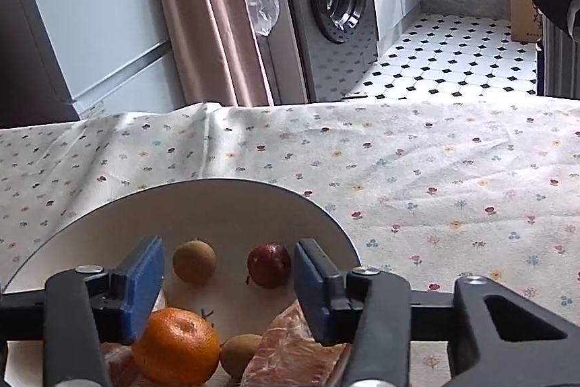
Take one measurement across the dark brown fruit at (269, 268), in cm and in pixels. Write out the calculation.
Actual size: about 2.5 cm
Opposite edges: (266, 244), (272, 287)
Apparent size = sqrt((272 - 266)^2 + (287 - 244)^2) = 43 px
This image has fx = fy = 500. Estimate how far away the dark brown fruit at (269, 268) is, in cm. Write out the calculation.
Distance = focal length * actual size / apparent size = 500 * 2.5 / 43 = 29.1 cm
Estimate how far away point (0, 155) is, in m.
0.537
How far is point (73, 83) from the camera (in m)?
1.063
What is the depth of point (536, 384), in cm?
5.1
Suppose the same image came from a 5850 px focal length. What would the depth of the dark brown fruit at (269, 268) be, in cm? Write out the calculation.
Distance = focal length * actual size / apparent size = 5850 * 2.5 / 43 = 340.1 cm
